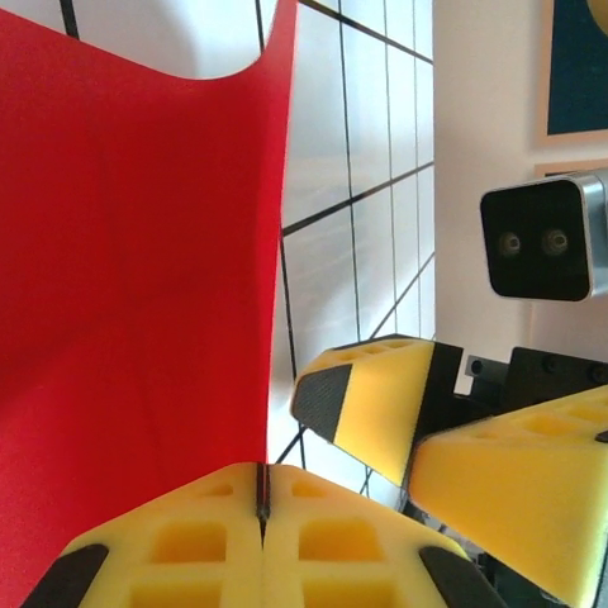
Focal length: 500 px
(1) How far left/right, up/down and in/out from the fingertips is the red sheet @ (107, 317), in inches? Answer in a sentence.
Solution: Measured from the fingertips in the gripper frame, the red sheet @ (107, 317) lies 1.6 inches left, 0.5 inches up and 1.9 inches forward.
